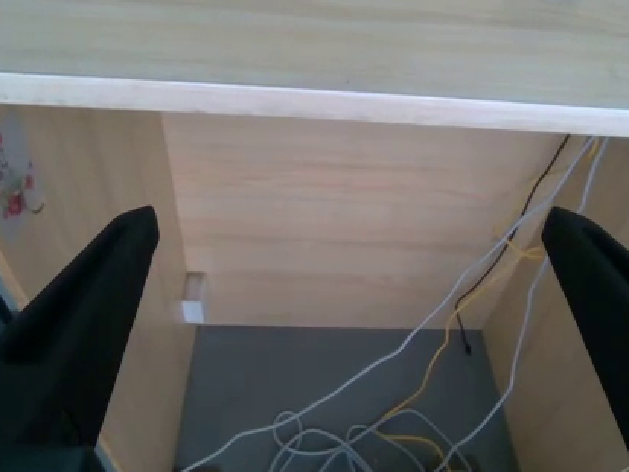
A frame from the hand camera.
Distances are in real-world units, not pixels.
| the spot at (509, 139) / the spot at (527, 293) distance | 37.3 centimetres |
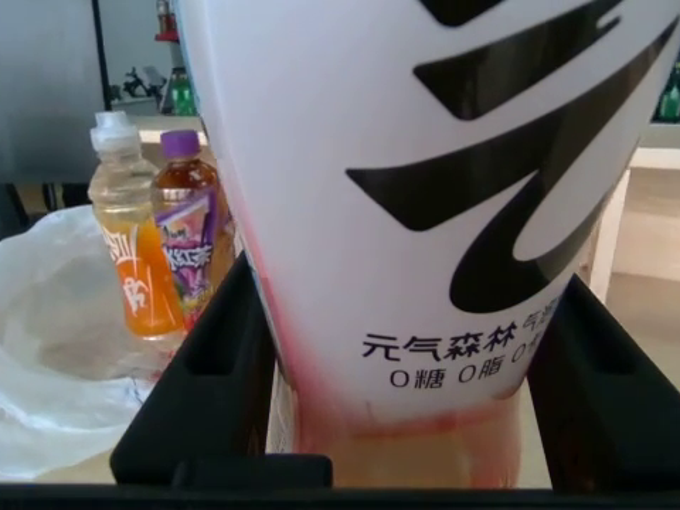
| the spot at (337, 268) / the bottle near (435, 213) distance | 1.6 centimetres |
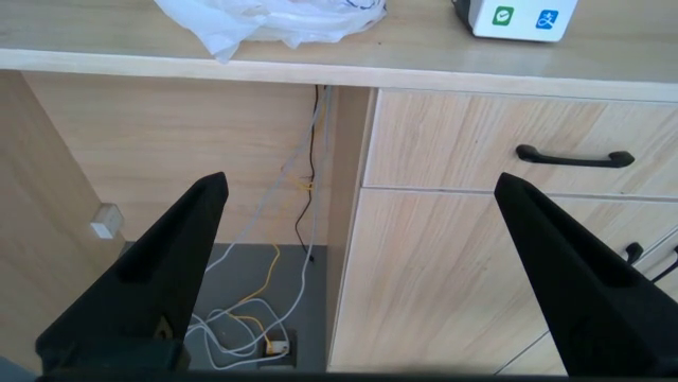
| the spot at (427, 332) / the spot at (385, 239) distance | 34.7 centimetres |
